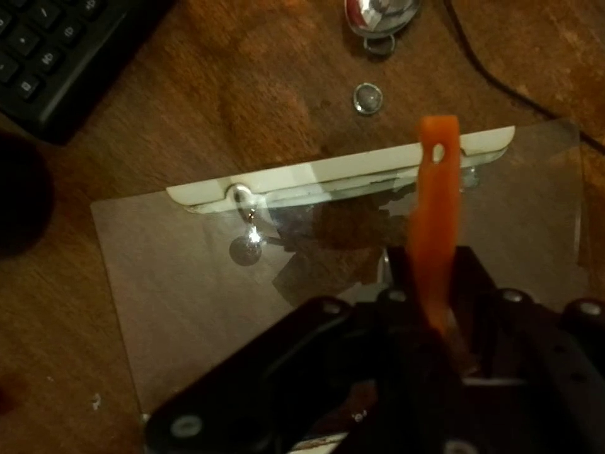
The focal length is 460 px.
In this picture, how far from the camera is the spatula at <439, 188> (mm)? Roughly 144 mm from the viewpoint.
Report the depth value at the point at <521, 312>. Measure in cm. That's 11.5 cm.
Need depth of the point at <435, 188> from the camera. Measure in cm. Looks like 14.4 cm.
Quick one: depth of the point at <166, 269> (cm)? It's 28.8 cm away.
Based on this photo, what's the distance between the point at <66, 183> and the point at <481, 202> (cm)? About 25.9 cm apart.
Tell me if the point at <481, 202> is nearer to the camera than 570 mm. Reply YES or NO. YES.
